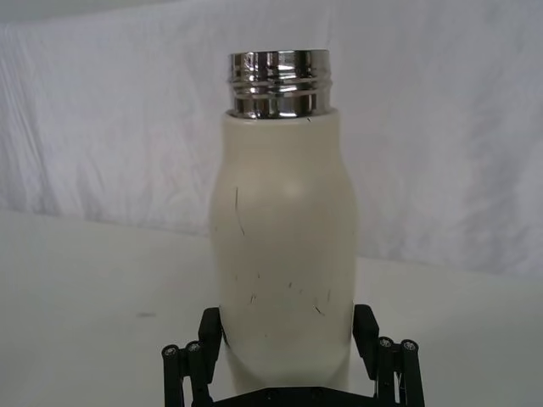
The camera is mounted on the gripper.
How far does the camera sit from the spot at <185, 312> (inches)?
13.1 inches
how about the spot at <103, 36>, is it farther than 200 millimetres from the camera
yes
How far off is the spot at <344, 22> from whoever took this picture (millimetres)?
375 millimetres
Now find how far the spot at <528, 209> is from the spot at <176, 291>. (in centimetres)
42.2 centimetres
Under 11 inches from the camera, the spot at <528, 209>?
no
